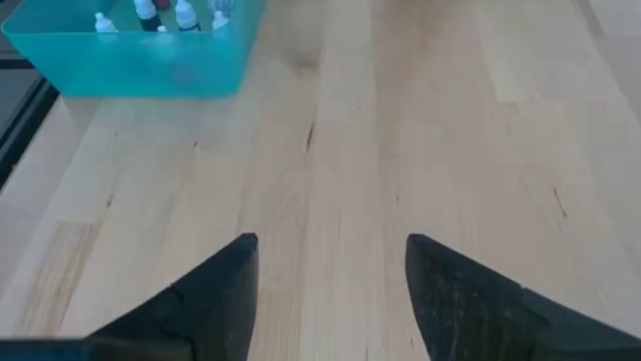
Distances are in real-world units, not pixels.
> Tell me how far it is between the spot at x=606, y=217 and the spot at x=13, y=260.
I get 38 cm.
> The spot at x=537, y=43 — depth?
Its depth is about 38 cm.
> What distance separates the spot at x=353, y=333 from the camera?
Roughly 23 cm.
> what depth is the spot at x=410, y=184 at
Its depth is about 29 cm.
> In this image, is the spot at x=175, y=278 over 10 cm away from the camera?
Yes
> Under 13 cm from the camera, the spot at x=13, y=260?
No
